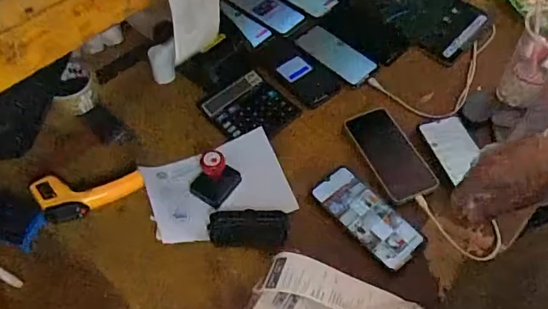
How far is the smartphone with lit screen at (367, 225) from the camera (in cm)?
69.4
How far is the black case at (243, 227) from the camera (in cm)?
67.6
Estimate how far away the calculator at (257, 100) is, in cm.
79.9
